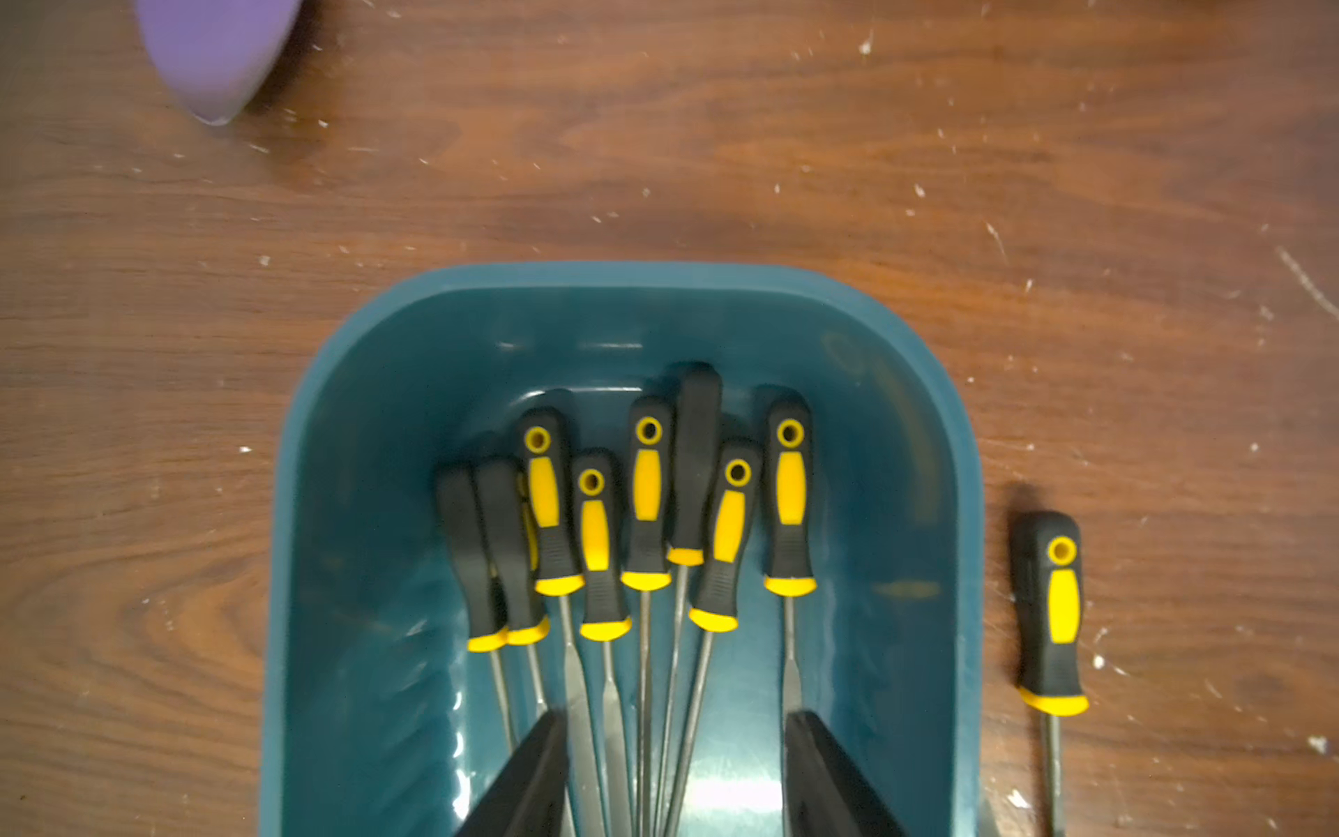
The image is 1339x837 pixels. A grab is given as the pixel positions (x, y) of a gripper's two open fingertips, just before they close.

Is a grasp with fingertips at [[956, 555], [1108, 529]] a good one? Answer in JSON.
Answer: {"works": true}

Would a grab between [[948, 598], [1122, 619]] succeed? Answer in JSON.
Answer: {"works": true}

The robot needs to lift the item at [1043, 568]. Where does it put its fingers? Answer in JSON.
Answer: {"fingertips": [[981, 607], [1093, 603]]}

